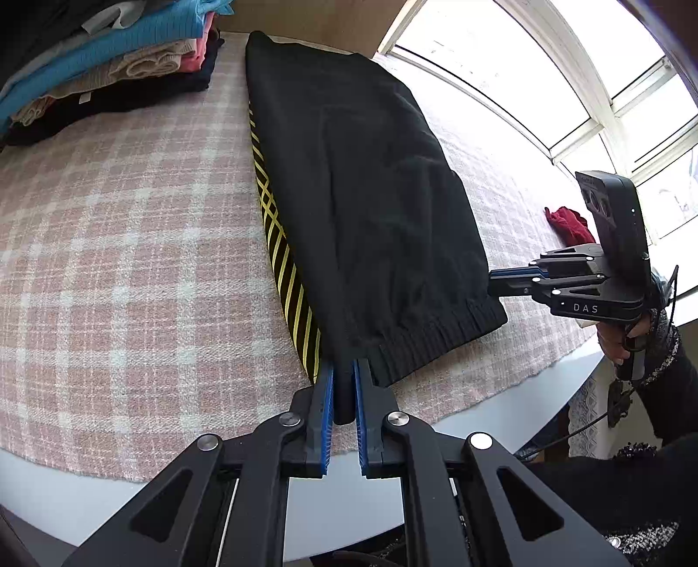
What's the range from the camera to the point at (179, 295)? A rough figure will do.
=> About 142 millimeters.
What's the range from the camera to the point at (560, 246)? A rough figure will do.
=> About 454 millimeters.
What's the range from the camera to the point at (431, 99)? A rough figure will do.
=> About 437 millimeters.
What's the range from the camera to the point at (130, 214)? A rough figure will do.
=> About 139 millimeters.
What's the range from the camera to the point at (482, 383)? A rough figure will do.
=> About 218 millimeters.
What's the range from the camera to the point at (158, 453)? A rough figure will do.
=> About 104 millimeters.
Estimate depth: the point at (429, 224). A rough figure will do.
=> About 218 millimeters.
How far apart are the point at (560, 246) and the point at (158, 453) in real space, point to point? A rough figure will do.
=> About 715 millimeters.
